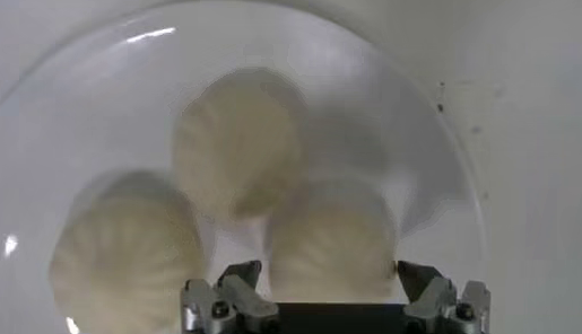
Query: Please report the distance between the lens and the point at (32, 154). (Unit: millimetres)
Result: 218 mm
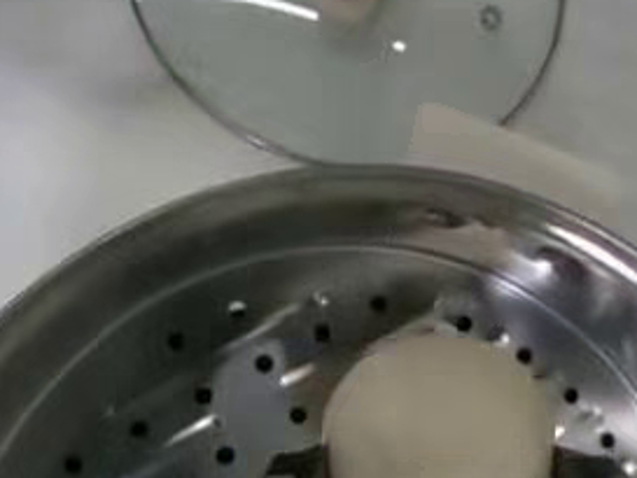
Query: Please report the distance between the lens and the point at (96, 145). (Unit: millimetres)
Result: 458 mm
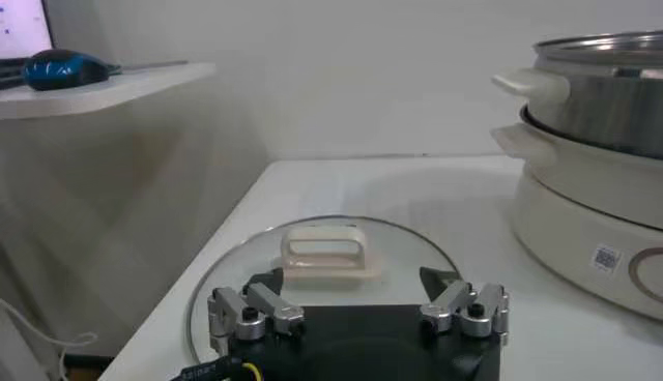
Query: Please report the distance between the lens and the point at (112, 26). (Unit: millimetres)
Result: 643 mm
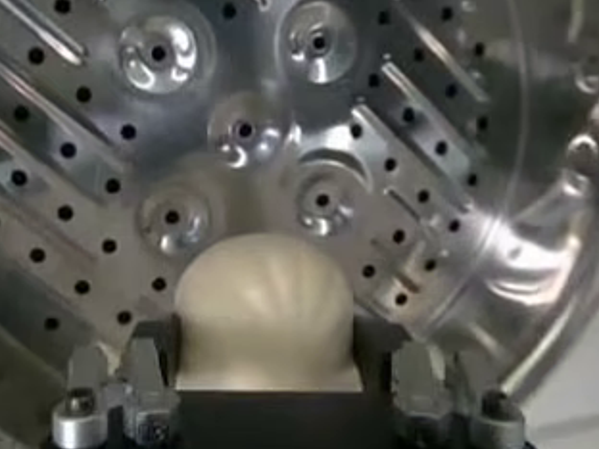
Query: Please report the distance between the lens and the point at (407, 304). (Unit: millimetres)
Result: 330 mm
